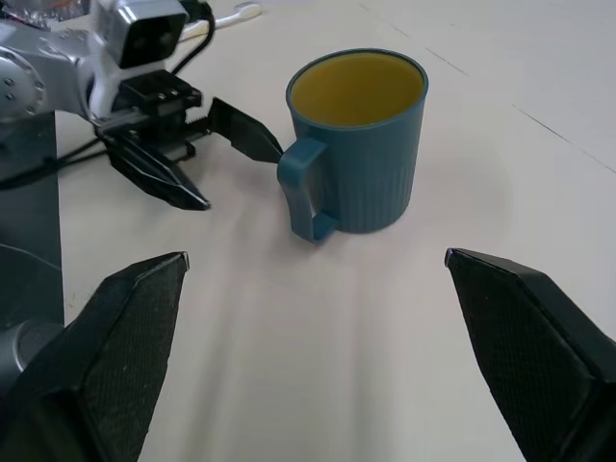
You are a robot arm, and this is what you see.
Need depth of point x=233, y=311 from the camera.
About 0.248 meters.
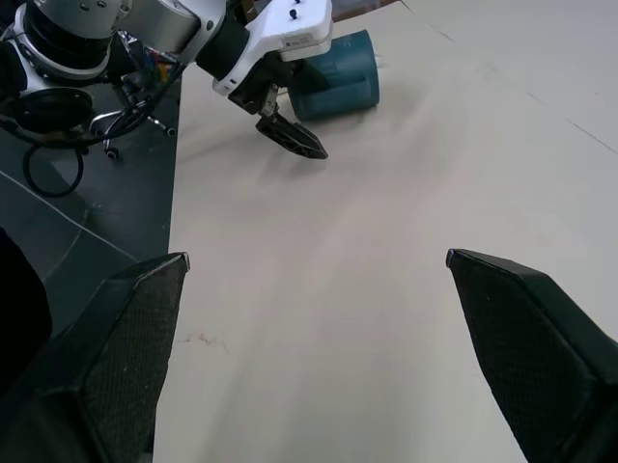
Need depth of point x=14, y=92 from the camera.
About 0.292 meters.
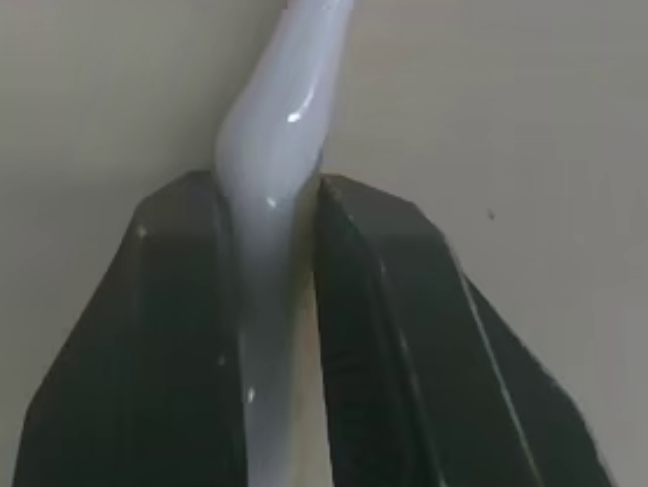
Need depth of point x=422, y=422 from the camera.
About 0.064 meters.
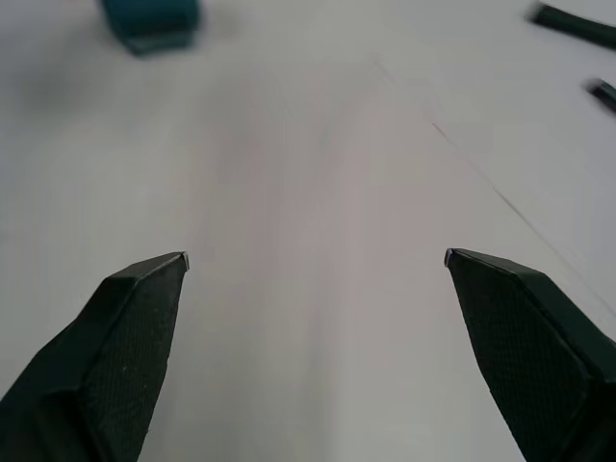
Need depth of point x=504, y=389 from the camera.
About 0.075 meters.
